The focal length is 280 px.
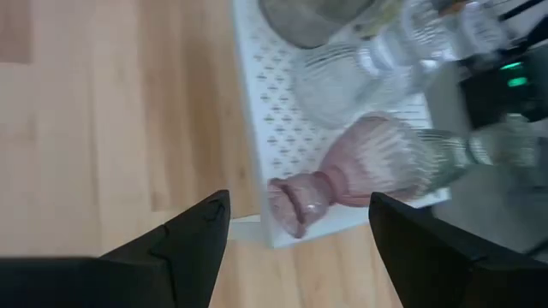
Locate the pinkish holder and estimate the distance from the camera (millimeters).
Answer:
[368,167], 163 millimeters

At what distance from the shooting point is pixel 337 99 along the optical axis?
0.683 ft

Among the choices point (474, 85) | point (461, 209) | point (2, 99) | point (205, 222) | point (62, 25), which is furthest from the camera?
point (474, 85)

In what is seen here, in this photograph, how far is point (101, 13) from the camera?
0.944 feet

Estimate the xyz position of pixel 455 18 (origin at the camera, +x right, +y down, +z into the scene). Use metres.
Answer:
(0.130, -0.098, 0.198)

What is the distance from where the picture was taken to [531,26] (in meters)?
2.52

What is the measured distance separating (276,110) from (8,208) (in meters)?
0.23

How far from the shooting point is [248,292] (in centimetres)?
30.0

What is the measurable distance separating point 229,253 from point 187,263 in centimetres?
24.7

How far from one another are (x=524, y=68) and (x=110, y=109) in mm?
2865

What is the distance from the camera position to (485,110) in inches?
91.61

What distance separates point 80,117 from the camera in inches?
10.16

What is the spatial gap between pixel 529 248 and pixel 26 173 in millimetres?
3264

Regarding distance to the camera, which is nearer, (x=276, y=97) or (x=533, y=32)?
(x=276, y=97)

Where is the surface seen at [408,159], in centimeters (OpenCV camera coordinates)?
(7.7, 0.3, 15.9)

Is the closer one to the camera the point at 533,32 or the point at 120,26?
the point at 120,26

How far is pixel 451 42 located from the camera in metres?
0.21

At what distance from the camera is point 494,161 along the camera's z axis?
7.89 inches
